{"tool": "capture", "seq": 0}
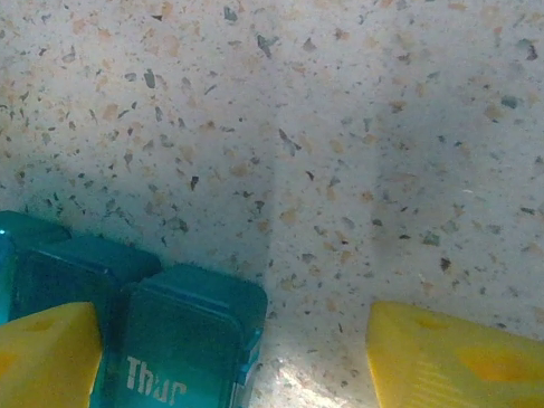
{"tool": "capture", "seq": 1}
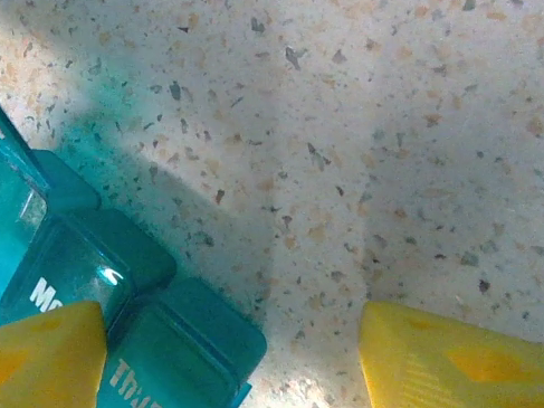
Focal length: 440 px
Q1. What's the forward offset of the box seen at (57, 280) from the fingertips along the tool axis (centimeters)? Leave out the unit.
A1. 1.0

